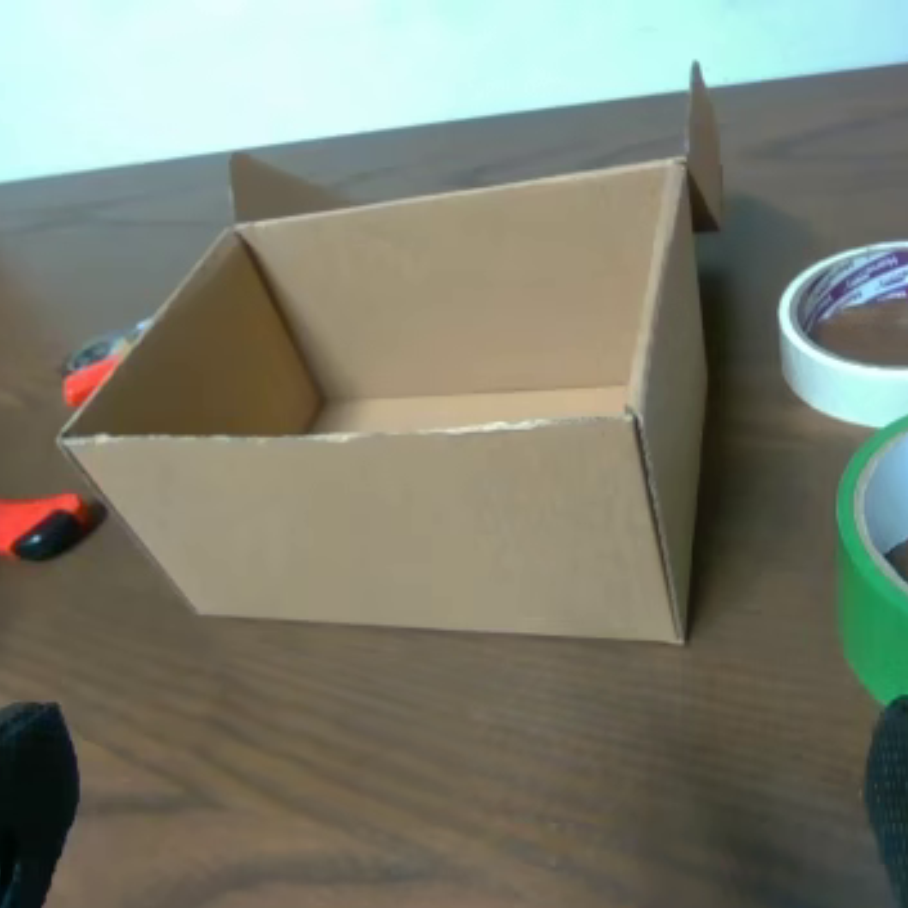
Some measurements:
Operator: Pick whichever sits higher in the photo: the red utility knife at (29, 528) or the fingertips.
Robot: The red utility knife at (29, 528)
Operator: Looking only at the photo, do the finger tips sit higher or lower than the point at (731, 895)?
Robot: Higher
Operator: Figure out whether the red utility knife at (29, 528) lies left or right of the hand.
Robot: Left
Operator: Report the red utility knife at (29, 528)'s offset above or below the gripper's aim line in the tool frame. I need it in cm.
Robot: Down: 11.6 cm
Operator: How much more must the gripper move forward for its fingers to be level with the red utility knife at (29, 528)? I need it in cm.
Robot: 26.0 cm
